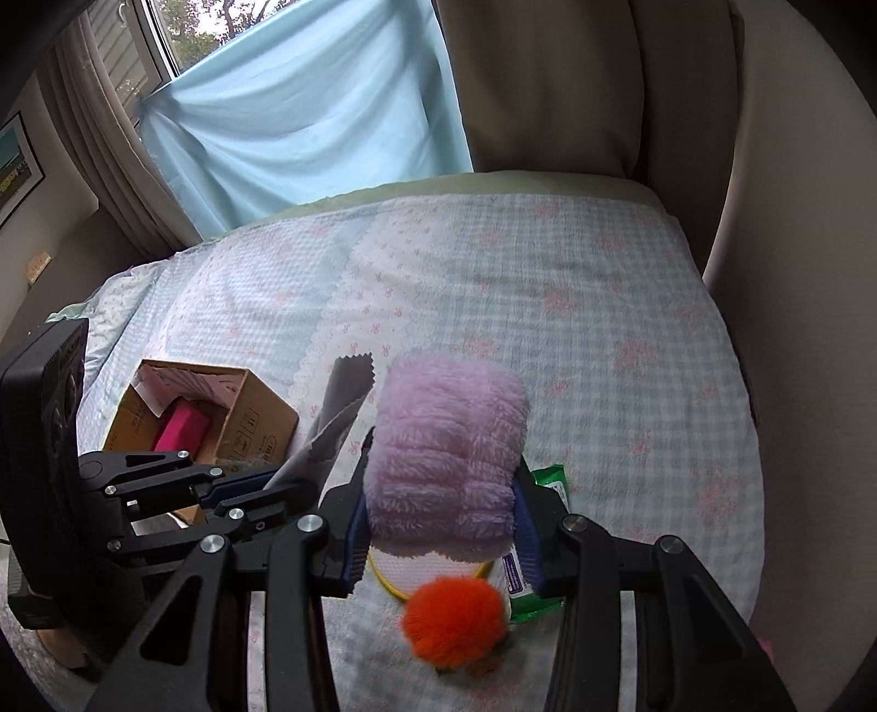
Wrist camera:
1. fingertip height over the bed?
16.4 centimeters.
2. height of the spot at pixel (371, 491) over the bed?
20.4 centimeters.
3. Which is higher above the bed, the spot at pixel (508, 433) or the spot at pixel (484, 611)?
The spot at pixel (508, 433).
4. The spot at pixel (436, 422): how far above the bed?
20.6 centimeters.
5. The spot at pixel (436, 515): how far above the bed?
19.9 centimeters.
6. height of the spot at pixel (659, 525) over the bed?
0.0 centimeters.
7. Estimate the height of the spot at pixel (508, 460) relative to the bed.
19.3 centimeters.
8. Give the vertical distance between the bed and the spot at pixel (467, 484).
19.7 centimeters.
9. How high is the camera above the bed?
28.9 centimeters.
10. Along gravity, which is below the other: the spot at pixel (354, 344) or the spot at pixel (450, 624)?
The spot at pixel (354, 344).
